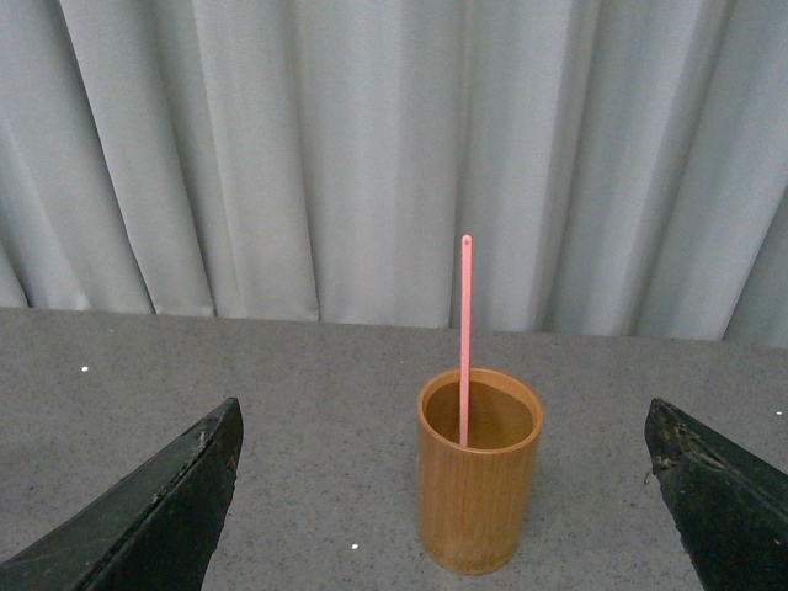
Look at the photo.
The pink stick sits 34.8cm from the camera.
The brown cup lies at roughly 31.3cm from the camera.
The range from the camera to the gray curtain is 56.0cm.
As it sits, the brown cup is 12.8cm tall.
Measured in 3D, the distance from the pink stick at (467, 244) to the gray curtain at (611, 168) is 31.1cm.
